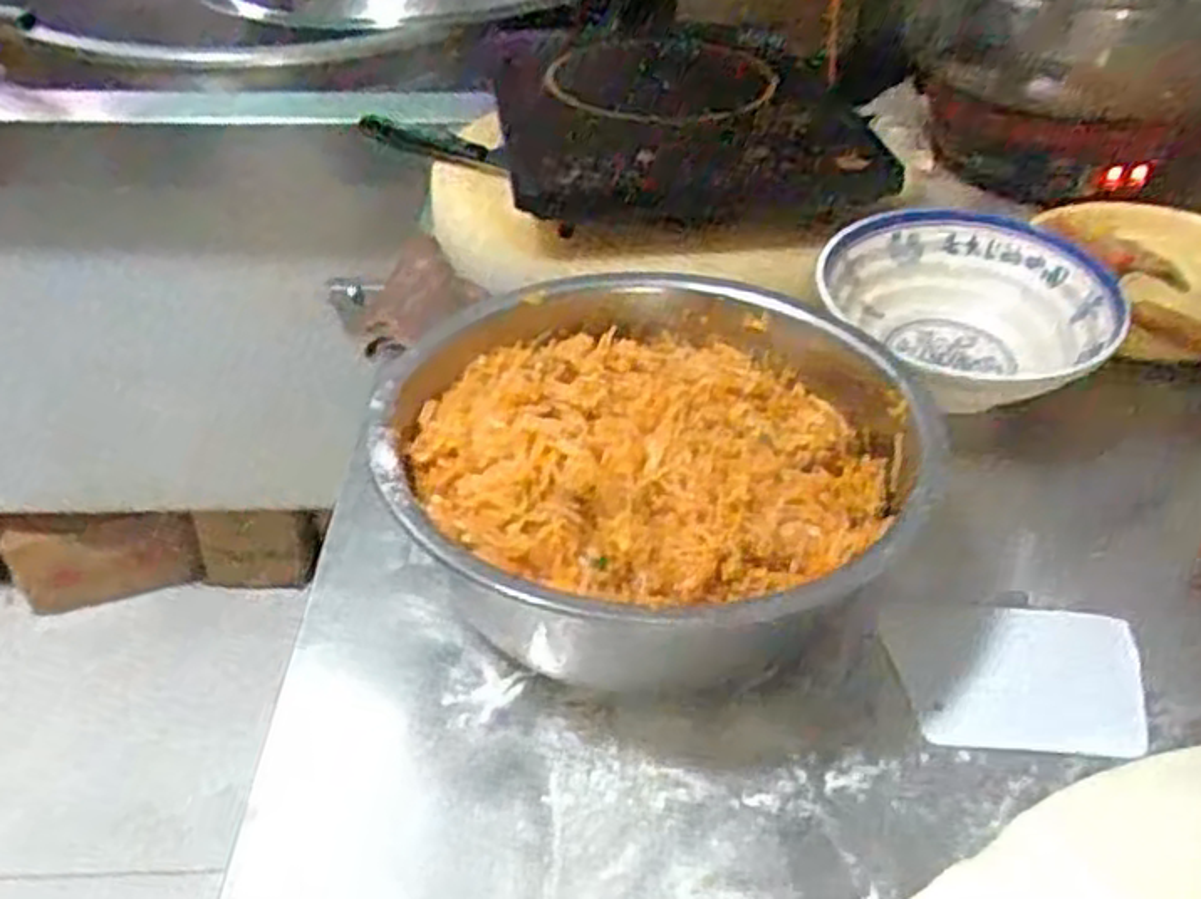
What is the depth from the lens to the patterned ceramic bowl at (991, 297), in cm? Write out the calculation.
Edges: (823, 305), (1130, 307)
True size across the view ≈ 21.4 cm
Size in the image = √((1130 - 823)² + (307 - 305)²) = 307 px
Focal length ≈ 1100 px
Depth = focal length × true size / size in the image = 1100 × 21.4 / 307 = 76.7 cm
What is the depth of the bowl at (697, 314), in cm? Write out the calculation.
Edges: (365, 451), (947, 451)
True size across the view ≈ 32.2 cm
Size in the image = 947 - 365 = 582 px
Depth = focal length × true size / size in the image = 1100 × 32.2 / 582 = 60.9 cm
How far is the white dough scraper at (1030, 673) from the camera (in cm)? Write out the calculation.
Edges: (890, 659), (1143, 678)
True size across the view ≈ 13.2 cm
Size in the image = √((1143 - 890)² + (678 - 659)²) = 254 px
Depth = focal length × true size / size in the image = 1100 × 13.2 / 254 = 57.2 cm
